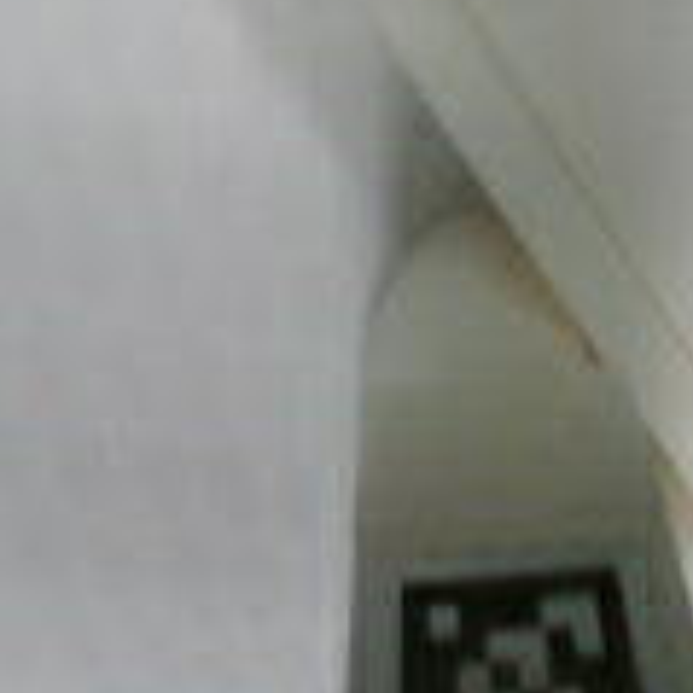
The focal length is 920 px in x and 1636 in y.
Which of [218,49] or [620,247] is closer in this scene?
[620,247]

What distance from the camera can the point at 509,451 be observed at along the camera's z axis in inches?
3.55

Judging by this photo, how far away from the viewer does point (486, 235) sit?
124 mm

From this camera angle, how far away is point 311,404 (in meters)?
0.134

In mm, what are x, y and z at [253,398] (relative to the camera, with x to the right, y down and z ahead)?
(-13, 4, 134)

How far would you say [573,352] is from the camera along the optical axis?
0.364 feet

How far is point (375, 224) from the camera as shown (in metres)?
0.128

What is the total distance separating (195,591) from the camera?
0.141 metres

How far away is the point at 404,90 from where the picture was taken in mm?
124

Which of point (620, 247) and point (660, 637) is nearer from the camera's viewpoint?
point (660, 637)

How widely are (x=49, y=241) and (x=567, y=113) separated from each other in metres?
0.071

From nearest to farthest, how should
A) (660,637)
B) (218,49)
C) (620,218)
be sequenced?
(660,637)
(620,218)
(218,49)

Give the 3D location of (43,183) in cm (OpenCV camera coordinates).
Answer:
(-3.9, -1.2, 12.8)

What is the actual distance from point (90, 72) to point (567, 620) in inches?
3.07

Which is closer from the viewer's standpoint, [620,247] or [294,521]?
[620,247]

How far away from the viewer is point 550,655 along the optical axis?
74 millimetres

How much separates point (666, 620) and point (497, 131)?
37 mm

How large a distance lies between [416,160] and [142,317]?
0.040 meters

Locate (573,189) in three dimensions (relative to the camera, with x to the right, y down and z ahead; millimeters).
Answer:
(25, -10, 100)

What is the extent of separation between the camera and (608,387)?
10.5 cm

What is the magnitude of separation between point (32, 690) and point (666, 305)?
98 millimetres

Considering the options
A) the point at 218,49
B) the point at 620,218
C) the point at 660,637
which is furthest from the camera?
the point at 218,49
